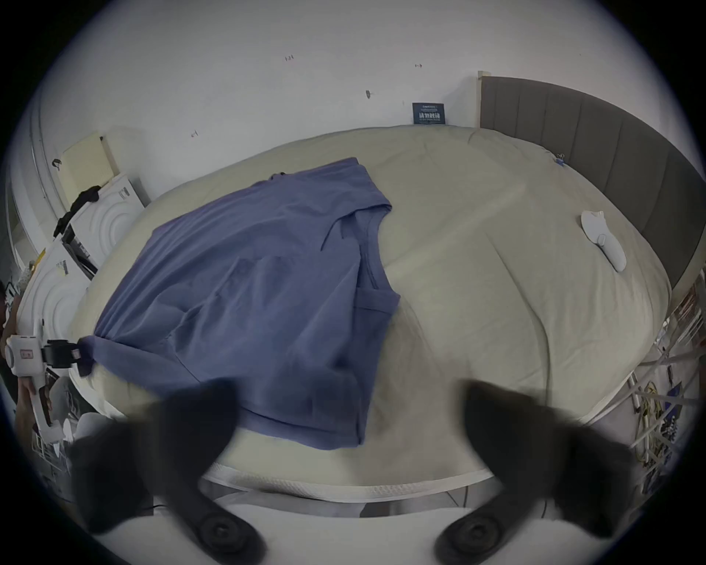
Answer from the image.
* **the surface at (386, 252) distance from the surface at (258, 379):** 19 centimeters.
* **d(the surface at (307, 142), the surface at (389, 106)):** 48 centimeters.
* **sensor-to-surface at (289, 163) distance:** 55 centimeters.
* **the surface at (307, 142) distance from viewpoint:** 74 centimeters.
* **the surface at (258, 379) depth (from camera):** 18 centimeters.
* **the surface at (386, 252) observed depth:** 24 centimeters.
